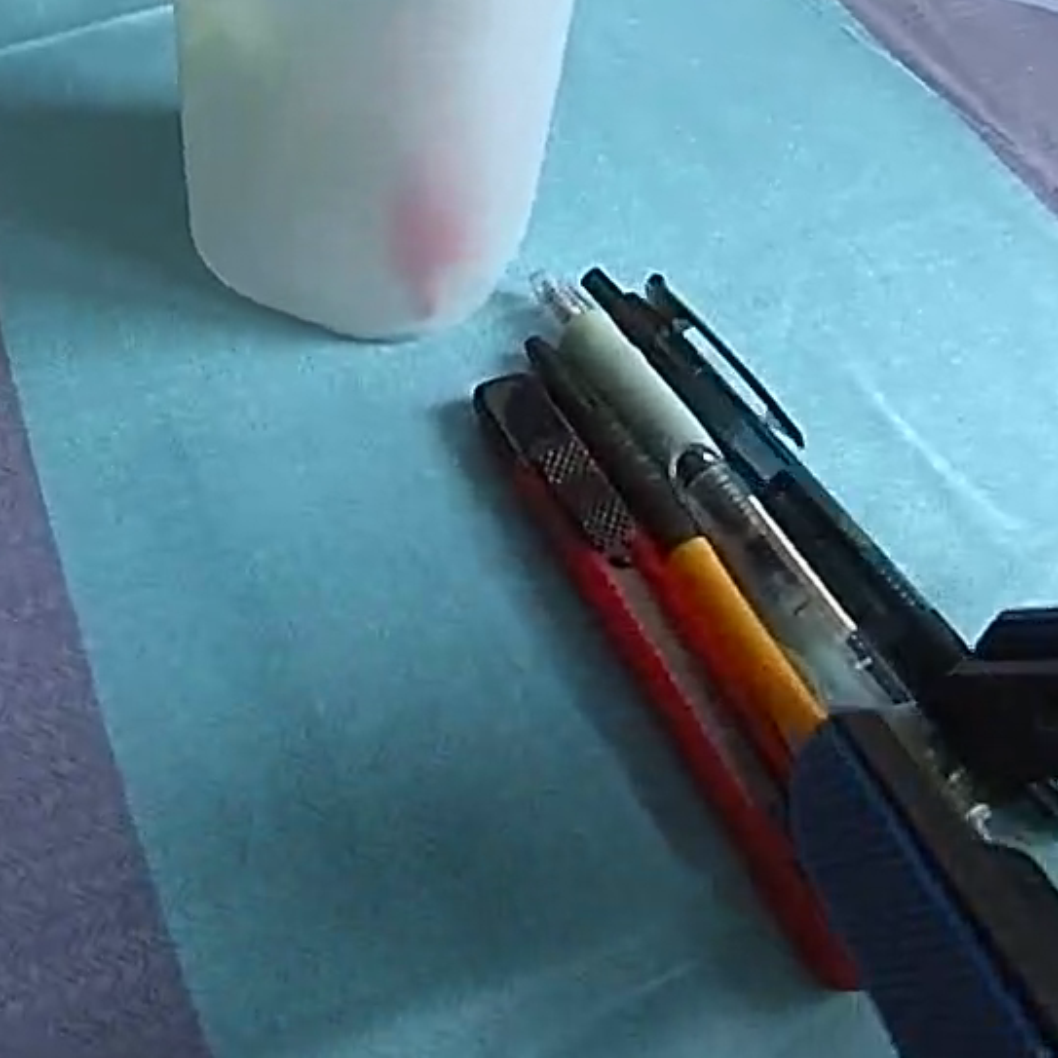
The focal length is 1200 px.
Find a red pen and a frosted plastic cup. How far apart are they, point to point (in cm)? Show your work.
Red pen: at (593, 536), depth ≈ 19.4 cm
Frosted plastic cup: at (365, 43), depth ≈ 18.0 cm
Offset across the image ≈ 8.6 cm
Depth offset = 19.4 - 18.0 = 1.4 cm
Distance = √(offset across the image² + depth offset²) = √(8.6² + 1.4²) = 8.7 cm
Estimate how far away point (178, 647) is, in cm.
18.6
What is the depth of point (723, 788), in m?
0.17
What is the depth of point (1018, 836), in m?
0.17
